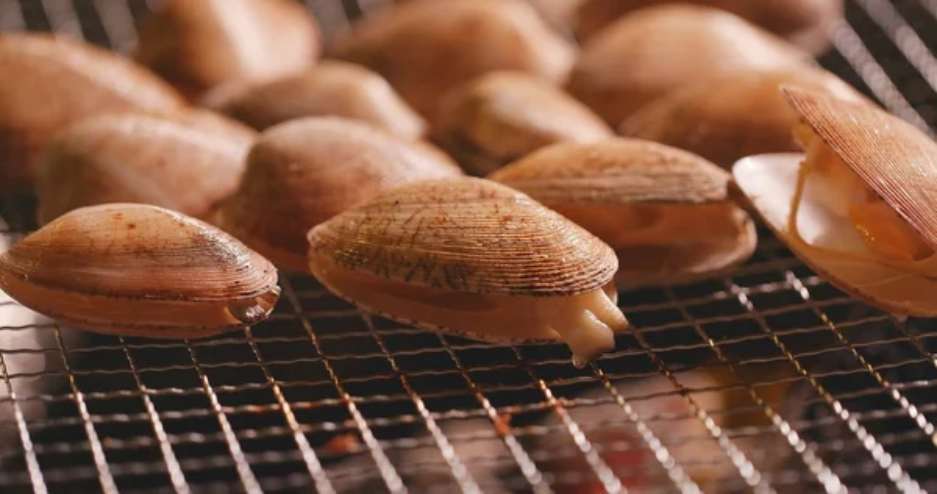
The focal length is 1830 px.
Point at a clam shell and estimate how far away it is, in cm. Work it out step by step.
Location: (642, 199)
Edges: (517, 161), (755, 246)
Size in pixels = sqrt((755 - 517)^2 + (246 - 161)^2) = 253 px
Actual size: about 3.8 cm
Depth = focal length * actual size / size in pixels = 1830 * 3.8 / 253 = 27.5 cm
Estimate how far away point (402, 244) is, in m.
0.254
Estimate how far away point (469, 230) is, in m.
0.253
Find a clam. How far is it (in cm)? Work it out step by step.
Location: (472, 264)
Edges: (309, 233), (612, 296)
Size in pixels = sqrt((612 - 309)^2 + (296 - 233)^2) = 309 px
Actual size: about 4.3 cm
Depth = focal length * actual size / size in pixels = 1830 * 4.3 / 309 = 25.5 cm
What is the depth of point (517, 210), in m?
0.257
